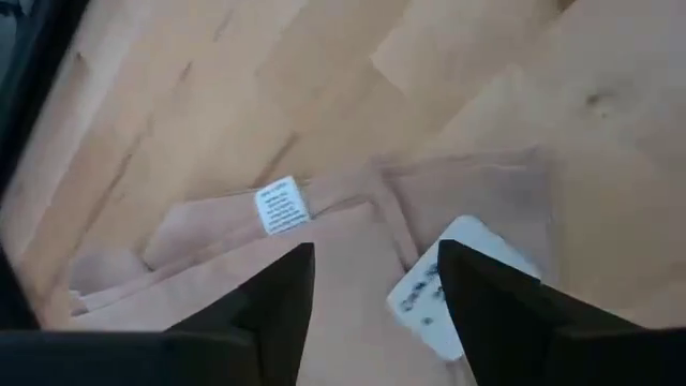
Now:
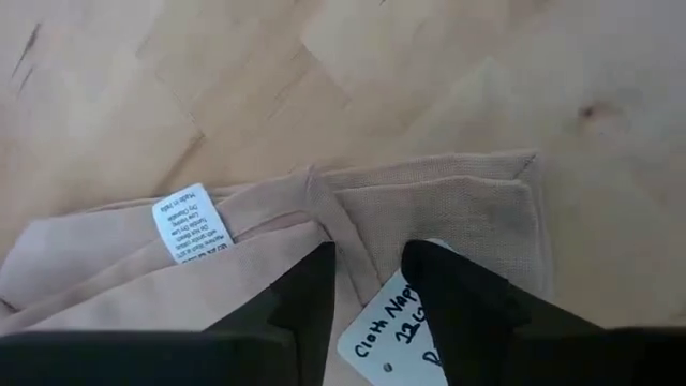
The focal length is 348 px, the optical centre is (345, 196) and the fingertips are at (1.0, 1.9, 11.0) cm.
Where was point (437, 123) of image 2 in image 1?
[472, 116]
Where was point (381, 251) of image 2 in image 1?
[421, 223]
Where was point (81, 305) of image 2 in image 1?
[200, 265]
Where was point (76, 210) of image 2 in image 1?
[203, 197]
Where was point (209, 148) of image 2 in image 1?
[300, 144]
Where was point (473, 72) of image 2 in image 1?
[499, 76]
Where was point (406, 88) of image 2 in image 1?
[448, 91]
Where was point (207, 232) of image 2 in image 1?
[293, 211]
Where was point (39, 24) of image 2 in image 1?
[190, 63]
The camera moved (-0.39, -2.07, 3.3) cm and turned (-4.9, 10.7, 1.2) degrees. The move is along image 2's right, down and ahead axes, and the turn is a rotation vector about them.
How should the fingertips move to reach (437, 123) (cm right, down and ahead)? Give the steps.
In image 1: (472, 116)
Lens distortion: small
Corrected for the turn = (472, 116) rotated by (4.9, -10.7, -1.2) degrees = (402, 87)
Disparity in y = 87 - 123 = -36 px
Pixels from centre = 87 - 196 = -109 px
Depth = (focal length * move down - pixels from centre * move ahead) / disparity = (348 * (-2.07) - (-109) * 3.3) / (-36) = (-720.36 - (-359.7)) / (-36) = -360.66 / (-36) = 10.0 cm
Right of the camera = (x - centre x) * depth / focal length = (437 - 345) * 10.0 / 348 = 2.6 cm
Down from the camera = (y - centre y) * depth / focal length = (123 - 196) * 10.0 / 348 = -2.1 cm
Offset = (right, down, depth) - fingertips = (2.6, -2.1, 10.0) - (1.0, 1.9, 11.0) = (1.6, -4.0, -1.0) cm
Would closing now pinch that exact spot? no
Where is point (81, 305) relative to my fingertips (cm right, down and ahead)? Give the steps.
In image 1: (200, 265)
Lens distortion: small
Corrected for the turn = (200, 265) rotated by (4.9, -10.7, -1.2) degrees = (120, 244)
Disparity in y = 244 - 305 = -61 px
Pixels from centre = 244 - 196 = 48 px
Depth = (focal length * move down - pixels from centre * move ahead) / disparity = (348 * (-2.07) - 48 * 3.3) / (-61) = (-720.36 - 158.4) / (-61) = -878.76 / (-61) = 14.4 cm
Right of the camera ~ -11.1 cm
Down from the camera ~ 4.6 cm
Offset = (right, down, depth) - fingertips = (-11.1, 4.6, 14.4) - (1.0, 1.9, 11.0) = (-12.1, 2.7, 3.4) cm
Would closing now pinch that exact spot? no
